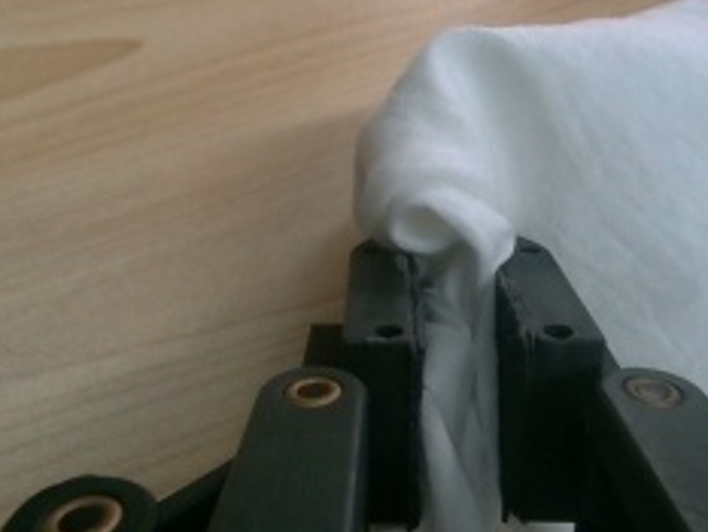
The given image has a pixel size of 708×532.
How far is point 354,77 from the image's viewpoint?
14.1 centimetres

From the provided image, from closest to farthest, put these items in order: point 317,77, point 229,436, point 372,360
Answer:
point 372,360, point 229,436, point 317,77

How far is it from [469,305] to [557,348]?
0.023m

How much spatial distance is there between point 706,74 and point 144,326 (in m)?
0.140

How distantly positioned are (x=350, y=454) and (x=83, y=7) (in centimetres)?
11.5

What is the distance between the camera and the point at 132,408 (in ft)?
0.347

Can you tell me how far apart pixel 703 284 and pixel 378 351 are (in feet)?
0.247

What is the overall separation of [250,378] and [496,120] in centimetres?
6.6

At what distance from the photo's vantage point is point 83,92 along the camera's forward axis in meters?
0.128

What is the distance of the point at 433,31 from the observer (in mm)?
151

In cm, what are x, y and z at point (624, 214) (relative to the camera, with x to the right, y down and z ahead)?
(5.2, -1.0, 12.4)

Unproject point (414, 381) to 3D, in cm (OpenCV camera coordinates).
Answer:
(0.7, 1.4, 7.9)

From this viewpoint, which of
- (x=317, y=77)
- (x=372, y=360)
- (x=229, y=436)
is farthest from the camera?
(x=317, y=77)

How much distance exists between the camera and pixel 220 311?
0.377 ft

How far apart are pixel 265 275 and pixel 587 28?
0.317ft

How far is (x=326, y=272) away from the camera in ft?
0.393

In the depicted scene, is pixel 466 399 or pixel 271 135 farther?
pixel 271 135

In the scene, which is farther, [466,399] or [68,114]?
[68,114]

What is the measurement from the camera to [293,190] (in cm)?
12.7

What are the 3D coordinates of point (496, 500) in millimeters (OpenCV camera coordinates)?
(19, 31, 87)

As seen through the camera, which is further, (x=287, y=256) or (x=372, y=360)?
(x=287, y=256)

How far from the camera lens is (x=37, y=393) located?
104mm

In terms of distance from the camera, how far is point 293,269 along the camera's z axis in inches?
4.75
